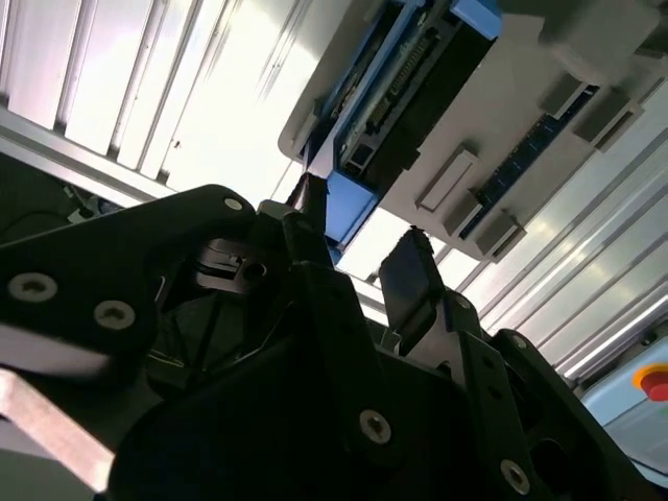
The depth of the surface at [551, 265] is 378 millimetres.
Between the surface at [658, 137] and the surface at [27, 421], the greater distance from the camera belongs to the surface at [658, 137].
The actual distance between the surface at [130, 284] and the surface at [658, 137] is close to 387 millimetres.
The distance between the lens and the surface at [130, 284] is 70 millimetres.
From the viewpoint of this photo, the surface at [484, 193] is 320 millimetres away.
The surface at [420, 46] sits 141 millimetres from the camera.
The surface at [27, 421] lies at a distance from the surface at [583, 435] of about 106 millimetres.
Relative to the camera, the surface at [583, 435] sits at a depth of 91 millimetres.
